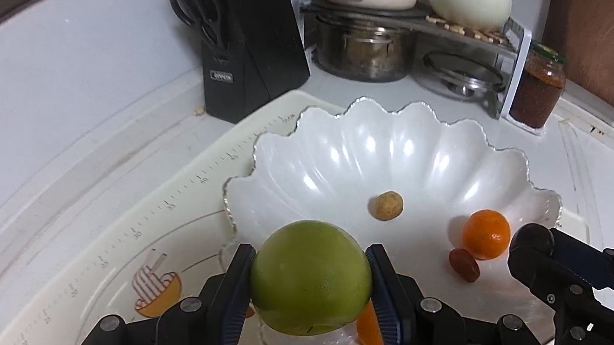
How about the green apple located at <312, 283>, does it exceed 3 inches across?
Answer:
no
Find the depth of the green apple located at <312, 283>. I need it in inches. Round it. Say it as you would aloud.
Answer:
three inches
